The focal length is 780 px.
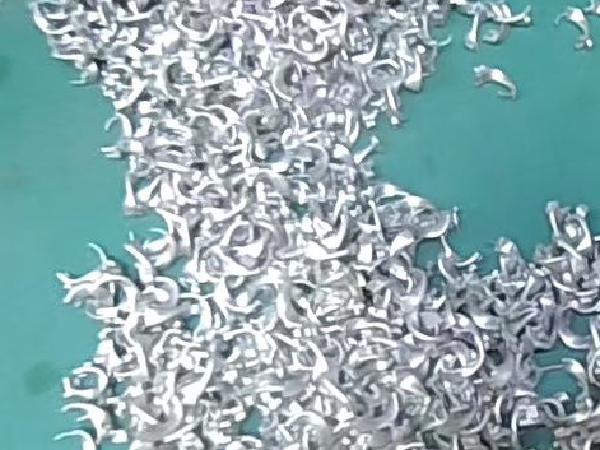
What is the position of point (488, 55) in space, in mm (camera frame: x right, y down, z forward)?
(78, -71, 316)

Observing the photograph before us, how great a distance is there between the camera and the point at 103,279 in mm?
322

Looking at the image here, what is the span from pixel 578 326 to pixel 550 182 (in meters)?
0.059

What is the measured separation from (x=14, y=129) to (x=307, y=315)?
0.496 ft

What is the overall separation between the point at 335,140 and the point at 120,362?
112 mm

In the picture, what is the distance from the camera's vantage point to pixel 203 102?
329 mm

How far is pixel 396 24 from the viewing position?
320 millimetres

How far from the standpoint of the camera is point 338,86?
0.317m

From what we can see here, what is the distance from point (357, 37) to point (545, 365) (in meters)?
0.150

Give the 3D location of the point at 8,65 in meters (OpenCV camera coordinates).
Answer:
(-0.118, -0.068, 0.367)

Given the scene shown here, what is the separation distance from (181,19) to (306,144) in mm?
76

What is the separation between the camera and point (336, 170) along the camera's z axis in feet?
1.002

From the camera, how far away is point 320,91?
0.317m

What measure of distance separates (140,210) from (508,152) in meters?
0.146

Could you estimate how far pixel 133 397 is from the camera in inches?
11.75

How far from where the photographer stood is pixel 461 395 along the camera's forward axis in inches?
10.55

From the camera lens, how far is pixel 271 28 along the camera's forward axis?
0.333 meters

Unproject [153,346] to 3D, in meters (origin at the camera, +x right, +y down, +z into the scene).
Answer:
(-0.049, 0.043, 0.304)
